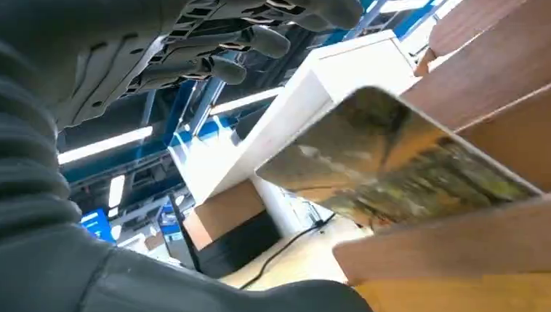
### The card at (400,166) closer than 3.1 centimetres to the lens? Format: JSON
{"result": false}

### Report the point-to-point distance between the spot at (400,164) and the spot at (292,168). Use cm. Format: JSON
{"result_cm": 2.8}

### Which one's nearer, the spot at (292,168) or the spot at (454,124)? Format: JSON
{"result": "spot at (292,168)"}

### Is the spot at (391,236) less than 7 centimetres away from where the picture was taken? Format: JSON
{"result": false}

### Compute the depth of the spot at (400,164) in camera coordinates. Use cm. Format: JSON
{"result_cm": 6.7}

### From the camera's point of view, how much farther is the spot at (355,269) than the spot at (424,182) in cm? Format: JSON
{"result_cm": 4.6}

